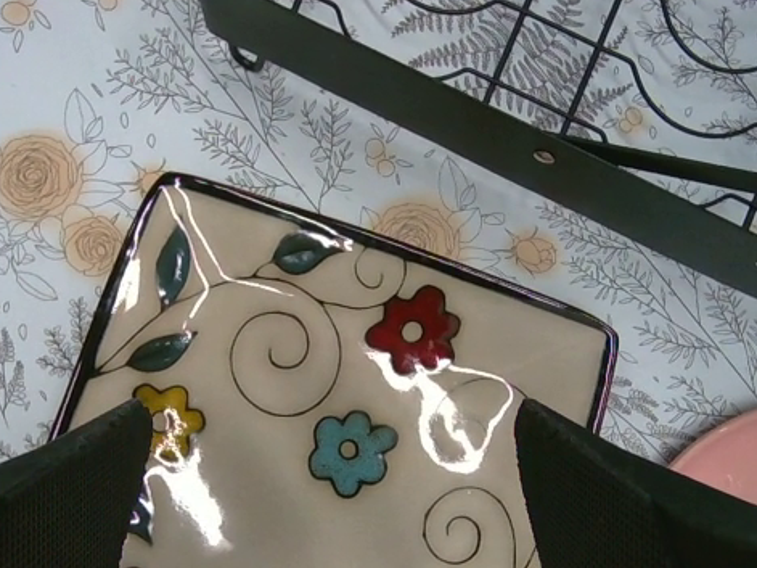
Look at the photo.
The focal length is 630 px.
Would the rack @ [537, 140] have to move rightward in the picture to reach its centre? No.
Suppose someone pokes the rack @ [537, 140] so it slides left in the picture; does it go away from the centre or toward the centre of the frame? Toward the centre.
